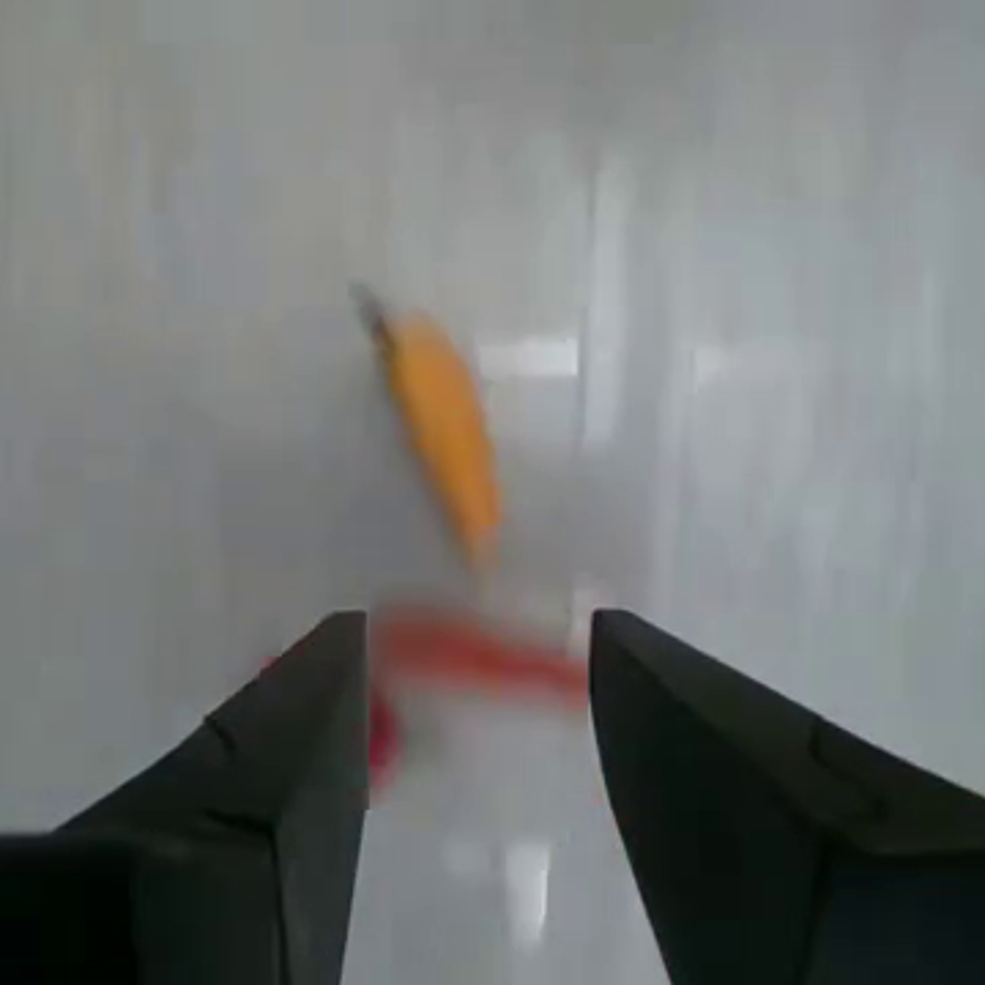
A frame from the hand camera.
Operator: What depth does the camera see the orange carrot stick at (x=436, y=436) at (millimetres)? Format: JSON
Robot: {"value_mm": 197}
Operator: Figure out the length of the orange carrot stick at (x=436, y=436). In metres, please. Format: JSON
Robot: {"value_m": 0.055}
